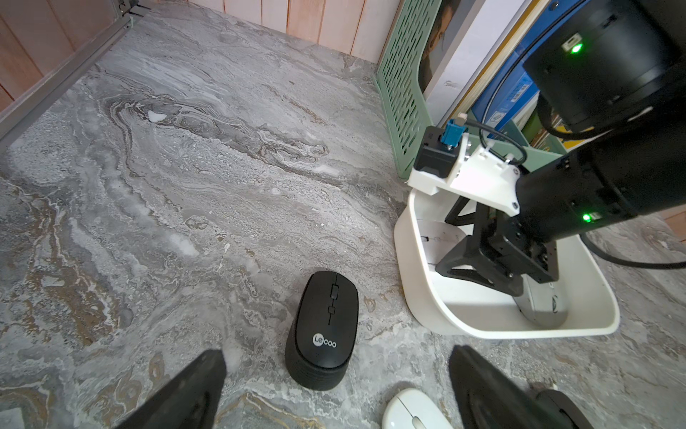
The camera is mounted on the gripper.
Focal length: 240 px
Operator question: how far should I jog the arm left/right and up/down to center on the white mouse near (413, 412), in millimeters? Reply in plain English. The move is 65 mm to the right and 140 mm down.
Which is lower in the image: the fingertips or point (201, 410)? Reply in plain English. Point (201, 410) is lower in the image.
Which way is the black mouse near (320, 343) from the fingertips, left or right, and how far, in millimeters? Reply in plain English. Around 14 mm to the left.
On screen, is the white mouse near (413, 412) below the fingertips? Yes.
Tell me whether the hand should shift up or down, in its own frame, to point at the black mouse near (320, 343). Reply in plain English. In the end effector's frame, pointing straight at the black mouse near (320, 343) requires the gripper to move down.
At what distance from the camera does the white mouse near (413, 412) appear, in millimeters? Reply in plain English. 204 mm.
